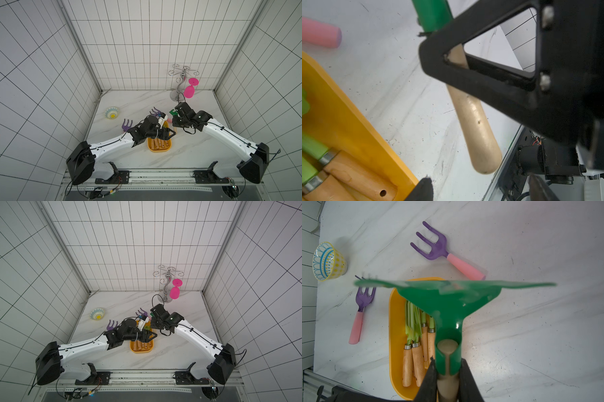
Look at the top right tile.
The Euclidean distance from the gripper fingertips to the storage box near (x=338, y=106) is fifteen centimetres.
